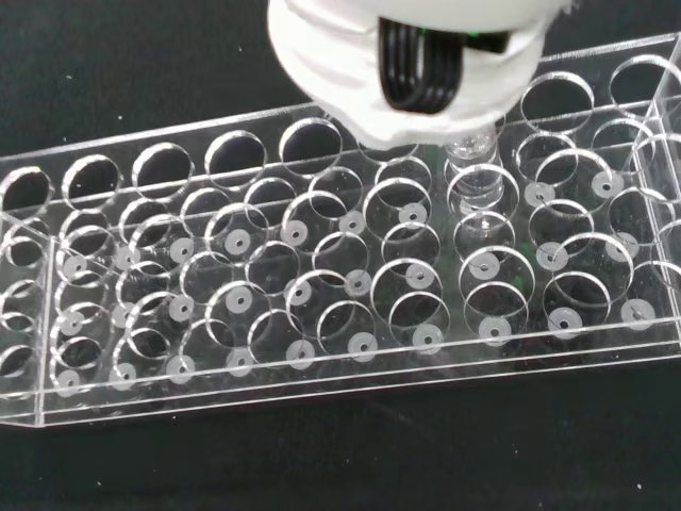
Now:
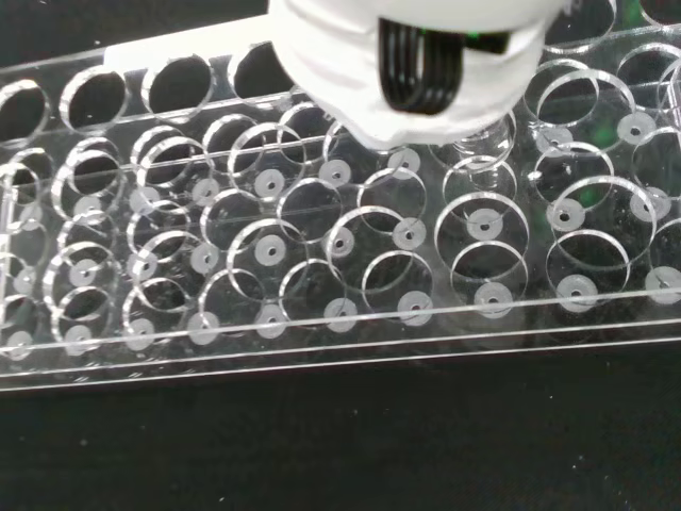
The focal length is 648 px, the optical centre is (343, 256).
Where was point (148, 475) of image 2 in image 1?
out of view
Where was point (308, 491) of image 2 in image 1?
out of view
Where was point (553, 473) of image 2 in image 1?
out of view
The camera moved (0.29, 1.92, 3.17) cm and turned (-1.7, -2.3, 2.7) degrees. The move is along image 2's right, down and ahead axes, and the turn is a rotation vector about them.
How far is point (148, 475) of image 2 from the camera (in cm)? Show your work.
Same point in image 1: out of view, so can't triangulate
Depth ≈ 21.3 cm
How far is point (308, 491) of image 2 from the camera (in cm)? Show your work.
Same point in image 1: out of view, so can't triangulate
Depth ≈ 19.9 cm
